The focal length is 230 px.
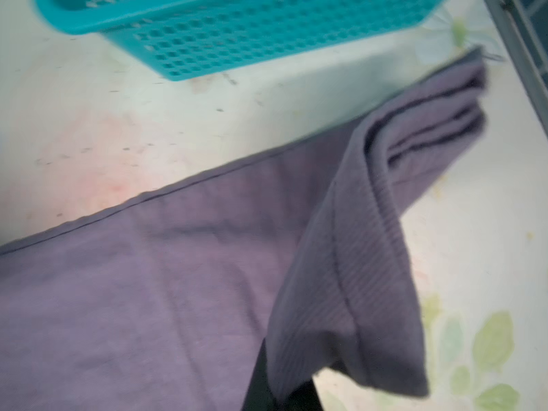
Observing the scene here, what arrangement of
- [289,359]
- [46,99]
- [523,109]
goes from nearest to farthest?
[289,359] → [523,109] → [46,99]

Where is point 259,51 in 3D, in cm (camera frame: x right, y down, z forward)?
(-1.3, -13.9, 22.8)

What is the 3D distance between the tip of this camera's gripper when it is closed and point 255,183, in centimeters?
16.1

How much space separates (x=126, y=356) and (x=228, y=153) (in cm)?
20.8

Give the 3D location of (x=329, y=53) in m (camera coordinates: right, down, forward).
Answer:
(0.060, -0.152, 0.250)

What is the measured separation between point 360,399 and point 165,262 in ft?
0.710

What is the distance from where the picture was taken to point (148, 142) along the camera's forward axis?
0.249 m

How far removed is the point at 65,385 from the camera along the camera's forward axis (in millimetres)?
217

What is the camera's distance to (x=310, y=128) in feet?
0.787

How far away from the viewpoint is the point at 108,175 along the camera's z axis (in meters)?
0.247

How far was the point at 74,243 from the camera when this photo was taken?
238 mm

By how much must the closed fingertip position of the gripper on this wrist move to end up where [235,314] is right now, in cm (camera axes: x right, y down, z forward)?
(-3.6, 4.4, 12.4)

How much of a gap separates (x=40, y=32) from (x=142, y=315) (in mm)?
329

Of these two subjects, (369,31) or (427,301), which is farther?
(369,31)

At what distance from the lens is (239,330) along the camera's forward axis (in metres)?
0.215

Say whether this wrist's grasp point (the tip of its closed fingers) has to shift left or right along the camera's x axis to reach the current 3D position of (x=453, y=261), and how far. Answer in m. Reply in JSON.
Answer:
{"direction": "right", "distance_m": 0.169}

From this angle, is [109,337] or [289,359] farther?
[109,337]

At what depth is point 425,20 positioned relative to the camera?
0.236m

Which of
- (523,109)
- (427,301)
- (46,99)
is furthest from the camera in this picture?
(46,99)

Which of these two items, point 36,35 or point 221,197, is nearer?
point 221,197

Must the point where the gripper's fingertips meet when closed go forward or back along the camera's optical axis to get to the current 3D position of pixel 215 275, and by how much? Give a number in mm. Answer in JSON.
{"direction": "forward", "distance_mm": 131}

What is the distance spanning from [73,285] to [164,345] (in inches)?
4.34

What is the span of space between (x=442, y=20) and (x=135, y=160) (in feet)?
1.161

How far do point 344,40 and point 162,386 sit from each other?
1.198 ft

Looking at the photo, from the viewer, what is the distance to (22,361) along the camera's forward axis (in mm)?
224

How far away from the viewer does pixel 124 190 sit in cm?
24.3

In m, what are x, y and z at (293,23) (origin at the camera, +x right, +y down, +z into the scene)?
(0.017, -0.141, 0.195)
